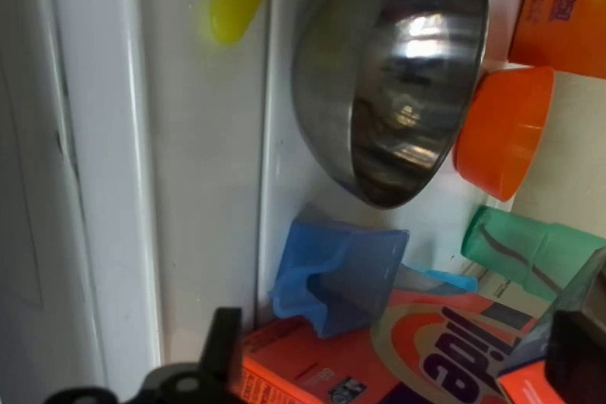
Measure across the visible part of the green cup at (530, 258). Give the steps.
Real span: about 7.6 cm
Opposite edges: (521, 285), (543, 223)
Span in the image = sqrt((543 - 521)^2 + (285 - 223)^2) = 66 px
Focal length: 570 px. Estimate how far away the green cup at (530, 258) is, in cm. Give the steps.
Distance = focal length * real span / span in the image = 570 * 7.6 / 66 = 65.6 cm
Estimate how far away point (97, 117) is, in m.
0.20
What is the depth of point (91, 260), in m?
0.24
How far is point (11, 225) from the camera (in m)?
0.22
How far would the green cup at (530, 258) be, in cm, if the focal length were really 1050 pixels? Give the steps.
Distance = focal length * real span / span in the image = 1050 * 7.6 / 66 = 120.9 cm
